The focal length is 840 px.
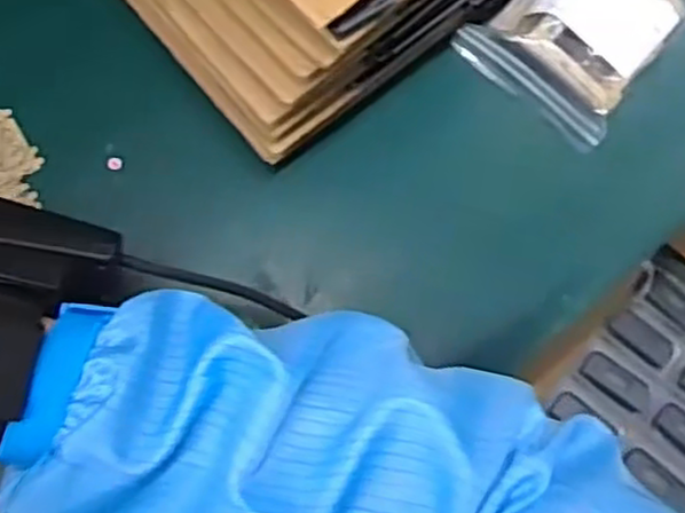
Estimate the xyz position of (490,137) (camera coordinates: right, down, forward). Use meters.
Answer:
(0.077, -0.063, 0.446)

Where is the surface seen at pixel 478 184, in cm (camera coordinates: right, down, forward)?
(6.9, -3.8, 44.2)

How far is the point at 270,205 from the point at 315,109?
0.060 metres

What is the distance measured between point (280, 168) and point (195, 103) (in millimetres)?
57

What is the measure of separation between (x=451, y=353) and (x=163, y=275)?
14.4 cm

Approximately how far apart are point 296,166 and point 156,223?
78 millimetres

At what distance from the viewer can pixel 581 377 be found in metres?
1.002

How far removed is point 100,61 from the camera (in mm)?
437

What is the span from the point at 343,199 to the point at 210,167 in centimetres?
7.1

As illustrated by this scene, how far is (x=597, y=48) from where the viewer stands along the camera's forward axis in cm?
43.7

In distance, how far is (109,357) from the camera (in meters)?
0.308

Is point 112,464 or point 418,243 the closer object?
point 112,464

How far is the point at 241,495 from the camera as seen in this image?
11.66 inches

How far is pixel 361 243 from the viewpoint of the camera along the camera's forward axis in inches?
17.10

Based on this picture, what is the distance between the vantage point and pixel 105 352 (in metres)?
0.311

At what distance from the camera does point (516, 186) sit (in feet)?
1.446

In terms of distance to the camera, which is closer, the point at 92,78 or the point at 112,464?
the point at 112,464

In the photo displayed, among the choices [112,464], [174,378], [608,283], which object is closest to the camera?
[112,464]

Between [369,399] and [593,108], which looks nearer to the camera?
[369,399]

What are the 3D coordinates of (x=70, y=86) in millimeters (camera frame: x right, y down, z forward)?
(-147, -92, 434)

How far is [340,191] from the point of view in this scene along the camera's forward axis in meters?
0.437

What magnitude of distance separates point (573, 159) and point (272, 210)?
156mm

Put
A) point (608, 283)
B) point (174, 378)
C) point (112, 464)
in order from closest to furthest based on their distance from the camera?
point (112, 464), point (174, 378), point (608, 283)
